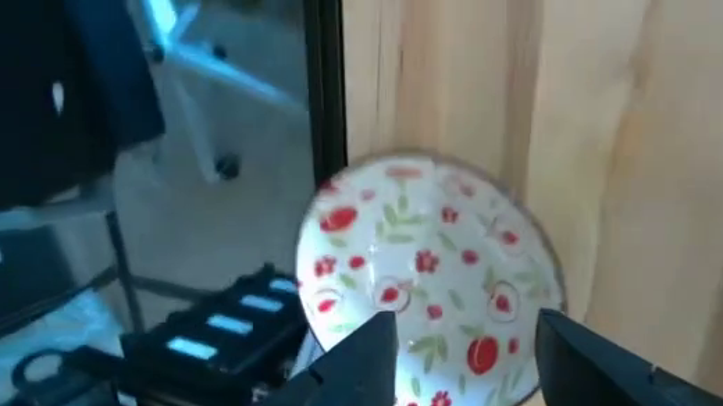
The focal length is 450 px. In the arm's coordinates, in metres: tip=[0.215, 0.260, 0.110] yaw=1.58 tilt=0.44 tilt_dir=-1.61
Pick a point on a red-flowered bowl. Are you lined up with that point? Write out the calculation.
Red-flowered bowl: at (424, 248)
Where the gripper would land: (532, 252)
Error right in the picture ≈ -0.051 m
Error up in the picture ≈ -0.012 m
Picture right, in the arm's axes = (cos(yaw), sin(yaw)) = (cos(1.58), sin(1.58)) = (-0.009, 1.000)
Picture up, in the arm's axes = (-sin(yaw), cos(yaw)) = (-1.000, -0.009)
Move = error right · picture right + error up · picture up = -0.051 · (-0.009, 1.000) + (-0.012) · (-1.000, -0.009) = (0.012, -0.051) m
Goal = tip + move = (0.215, 0.260) + (0.012, -0.051) = (0.227, 0.209) m
Distance to move = √(0.012² + (-0.051)²) = 0.052 m
Lined up (within 0.02 m)? 0.052 ≥ 0.02, so no
